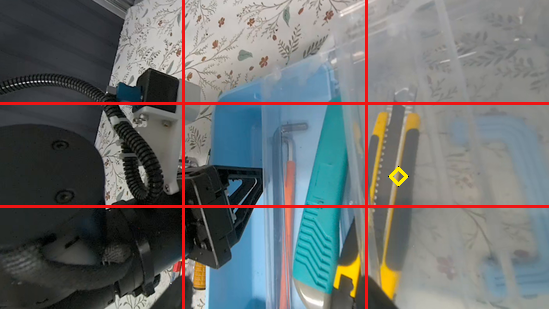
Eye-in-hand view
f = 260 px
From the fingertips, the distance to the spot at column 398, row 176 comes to 12.2 cm.
